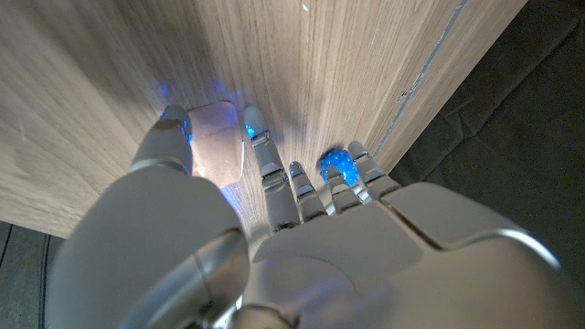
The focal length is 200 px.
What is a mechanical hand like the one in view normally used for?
It is normally used for grasping and handling objects.
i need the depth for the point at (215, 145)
178 millimeters
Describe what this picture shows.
A grey robotic hand reaches down over a wood-grain surface, with a pale, squarish item between its thumb and index finger and a bright blue speckled item near its other fingers.
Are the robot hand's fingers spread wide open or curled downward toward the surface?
The fingers are curled downward toward the surface.
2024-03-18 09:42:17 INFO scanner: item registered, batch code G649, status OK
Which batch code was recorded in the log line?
G649
